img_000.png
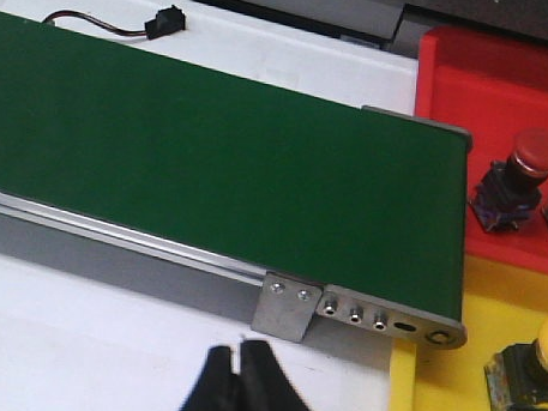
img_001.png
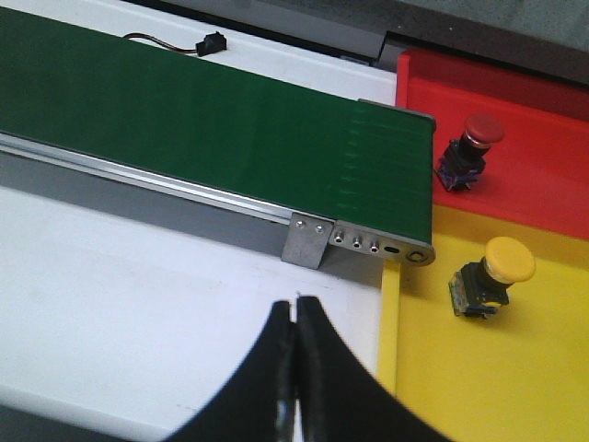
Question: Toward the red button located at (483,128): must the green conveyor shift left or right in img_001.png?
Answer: right

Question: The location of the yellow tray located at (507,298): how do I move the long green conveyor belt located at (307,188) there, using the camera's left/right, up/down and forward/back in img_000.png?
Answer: 14.4 centimeters right; 7.4 centimeters down; 4.4 centimeters forward

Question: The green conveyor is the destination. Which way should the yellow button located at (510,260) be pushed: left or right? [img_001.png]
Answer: left

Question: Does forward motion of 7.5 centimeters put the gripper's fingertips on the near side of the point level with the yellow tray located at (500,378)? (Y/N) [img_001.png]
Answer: Y

